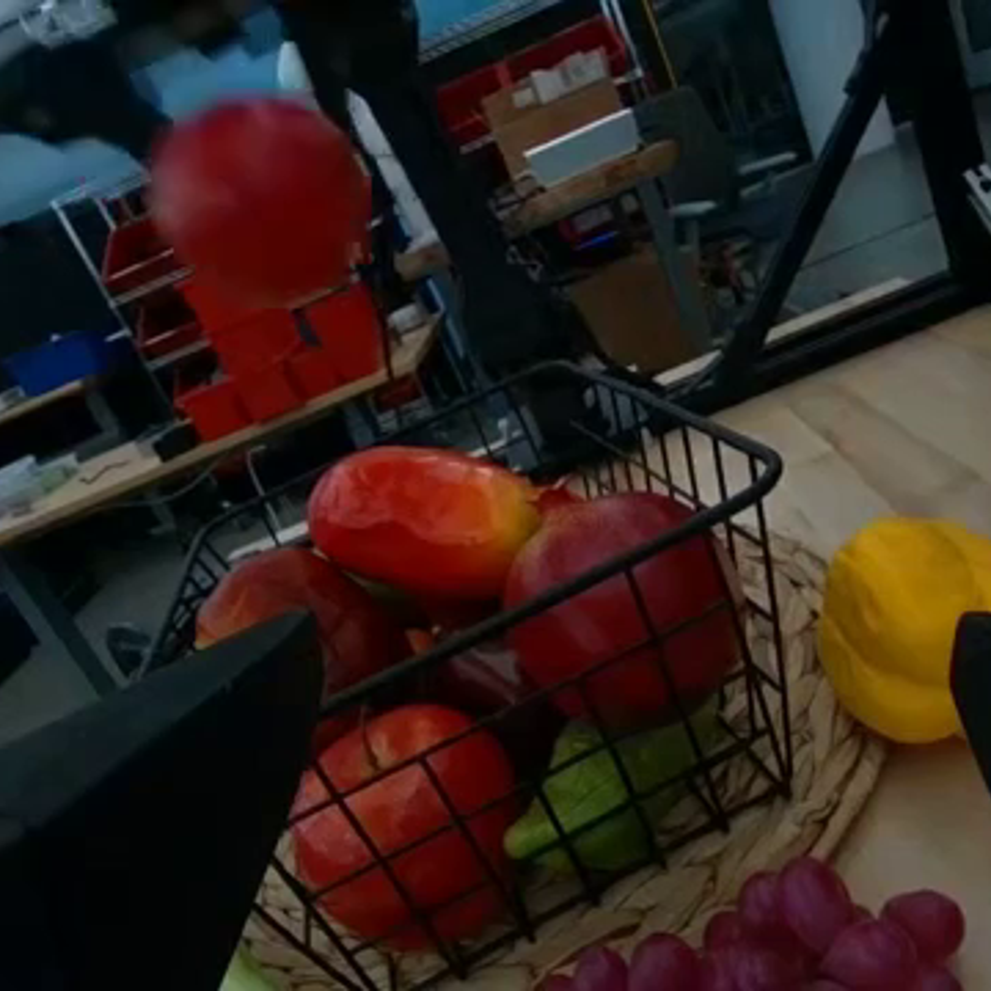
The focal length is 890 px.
If the basket seen at 719,813 were pushed sideways toward the image's middle, would it go right or left?
[A] right [B] left
[B]
A mislabeled point sits on the dark-red fruit seen at 929,918 although it was supposed to mark the red apple seen at 590,634. Is the mistake an offset to the right or left?
[A] left [B] right
[B]
If you scanned the image starting at its left edge, which would you reach last, the red apple seen at 590,634 or the dark-red fruit seen at 929,918?
[A] the red apple [B] the dark-red fruit
[B]
To move the basket seen at 719,813 farther from the middle of the picture, which way would it have to go, left or right?
[A] right [B] left
[A]
